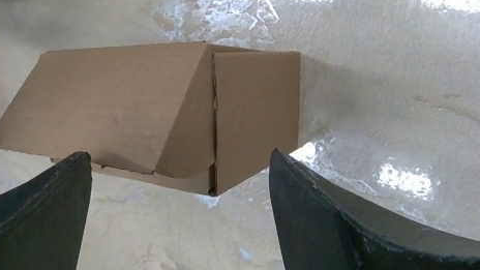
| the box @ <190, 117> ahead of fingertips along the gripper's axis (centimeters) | 1.4 |
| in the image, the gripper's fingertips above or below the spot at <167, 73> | below |
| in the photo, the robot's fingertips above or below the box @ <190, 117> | below |
